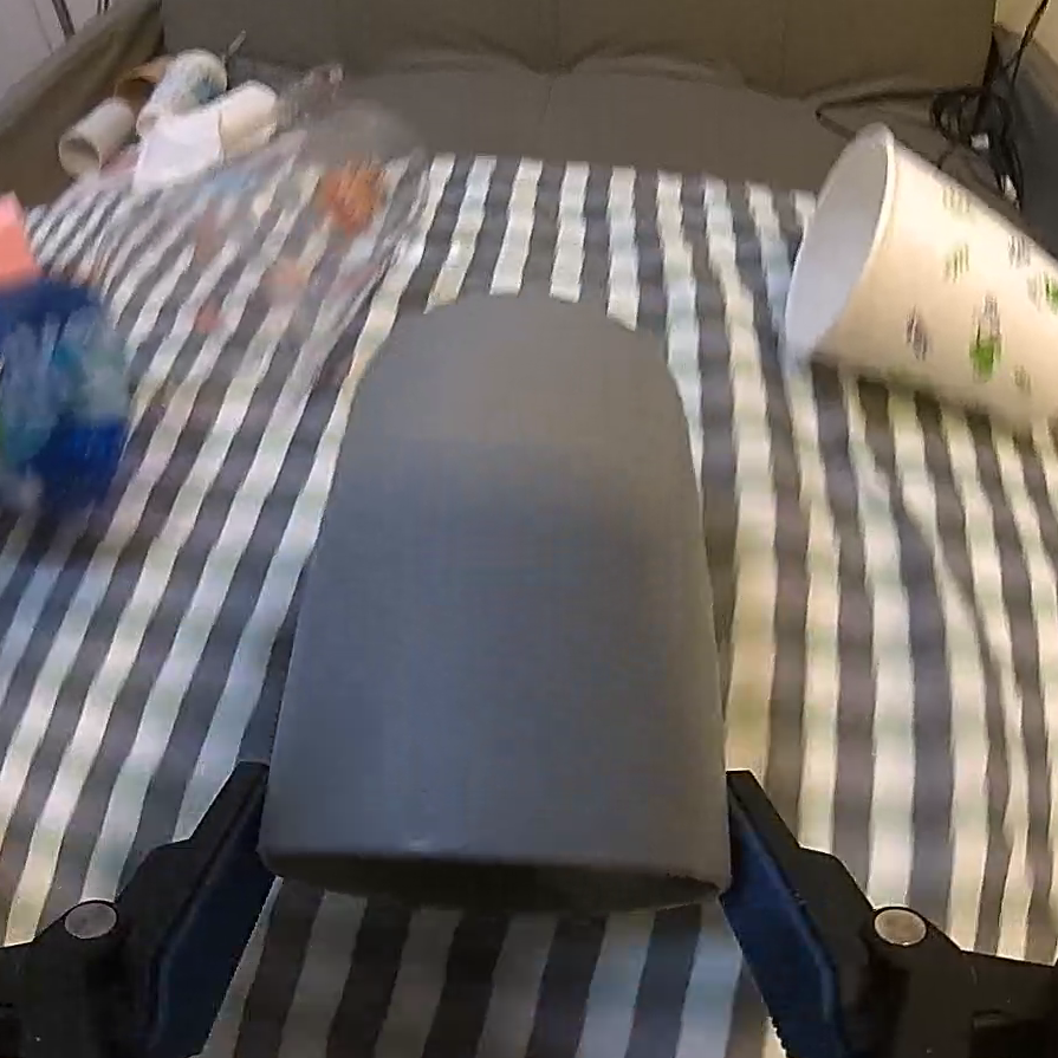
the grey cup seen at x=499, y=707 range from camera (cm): 8.3
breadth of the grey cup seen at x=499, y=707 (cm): 6.2
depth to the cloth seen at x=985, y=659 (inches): 5.9
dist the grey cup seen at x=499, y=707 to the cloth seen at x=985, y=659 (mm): 136
